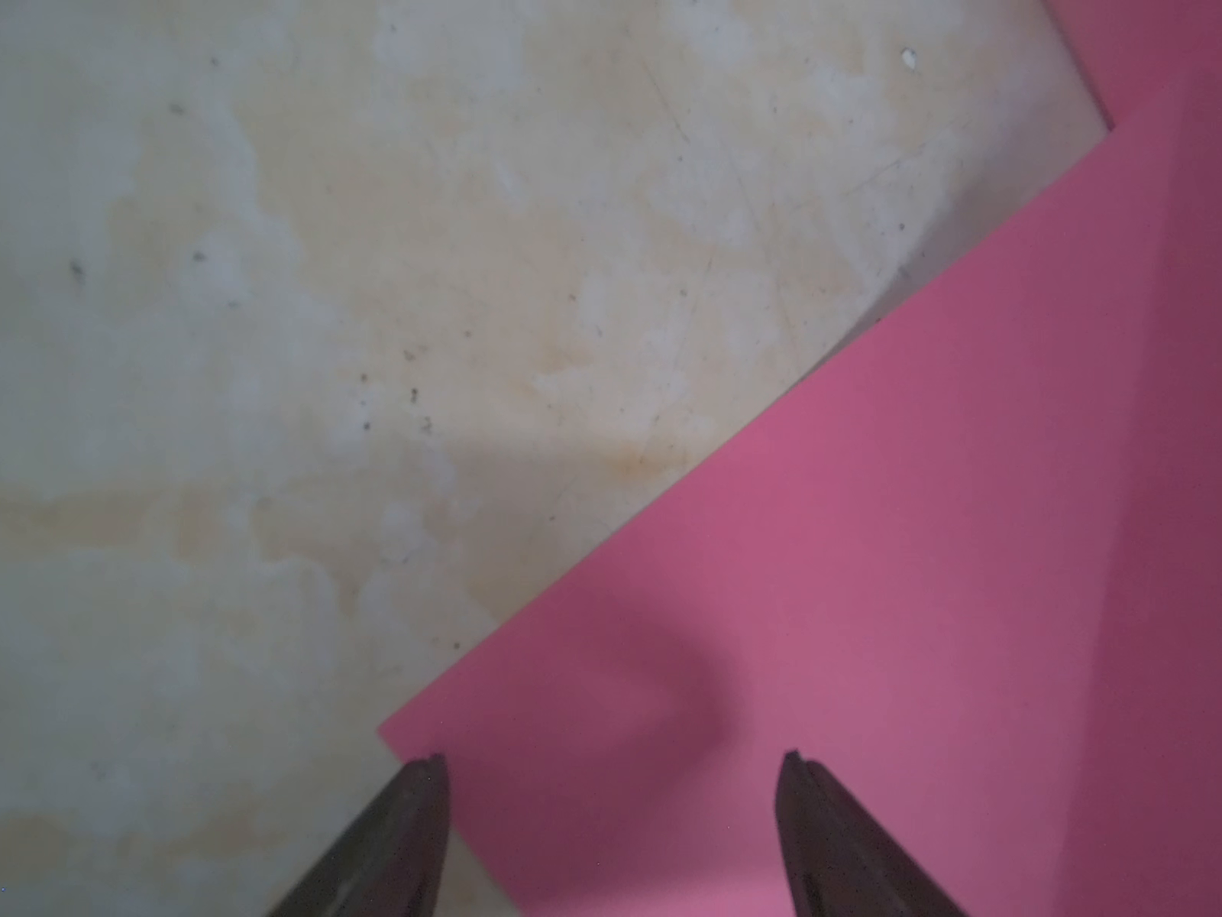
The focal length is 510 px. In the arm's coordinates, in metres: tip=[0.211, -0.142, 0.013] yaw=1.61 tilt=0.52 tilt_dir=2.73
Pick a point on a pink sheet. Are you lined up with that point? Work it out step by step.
Pink sheet: at (975, 584)
Going straight down, the gripper lands at: (591, 762)
Offset right in the picture ≈ 0.087 m
Offset up in the picture ≈ 0.027 m
Picture right, in the arm's axes = (cos(yaw), sin(yaw)) = (cos(1.61), sin(1.61)) = (-0.039, 0.999)
Picture up, in the arm's axes = (-sin(yaw), cos(yaw)) = (-0.999, -0.039)
Move = offset right × picture right + offset up × picture up = 0.087 × (-0.039, 0.999) + 0.027 × (-0.999, -0.039) = (-0.030, 0.086) m
New position = tip + move = (0.211, -0.142) + (-0.030, 0.086) = (0.181, -0.056) m
Distance to move = √((-0.030)² + 0.086²) = 0.091 m
Lined up (within 0.02 m)? 0.091 ≥ 0.02, so no
